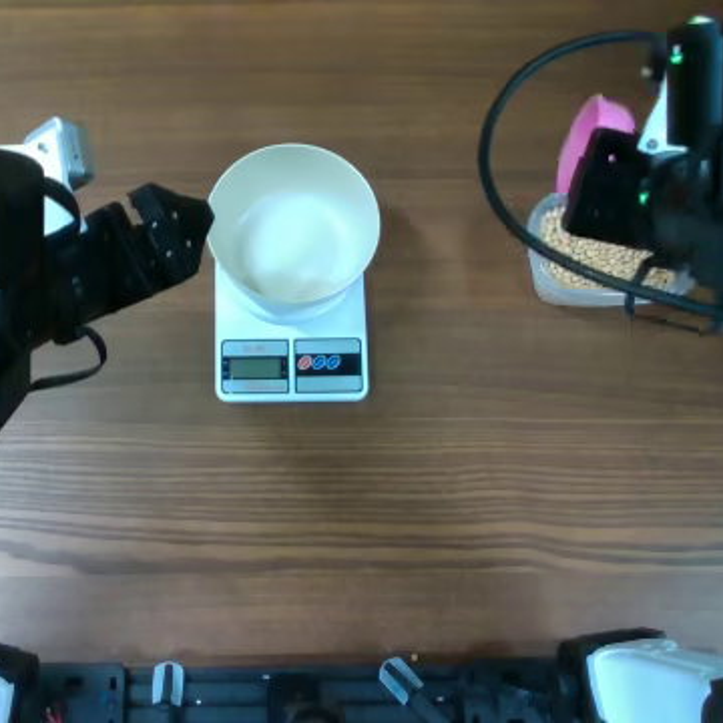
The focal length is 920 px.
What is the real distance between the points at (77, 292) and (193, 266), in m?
0.080
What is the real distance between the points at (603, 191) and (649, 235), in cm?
5.3
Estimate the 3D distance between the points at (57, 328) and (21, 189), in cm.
10.9
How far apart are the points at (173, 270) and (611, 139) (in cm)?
28.0
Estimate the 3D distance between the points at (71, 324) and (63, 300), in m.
0.023
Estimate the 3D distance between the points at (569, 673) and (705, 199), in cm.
40.5
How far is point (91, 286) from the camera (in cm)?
58.7
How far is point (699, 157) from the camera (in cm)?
45.5
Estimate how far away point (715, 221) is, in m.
0.404
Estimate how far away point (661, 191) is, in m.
0.495
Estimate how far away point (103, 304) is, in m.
0.607
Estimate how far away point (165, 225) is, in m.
0.595
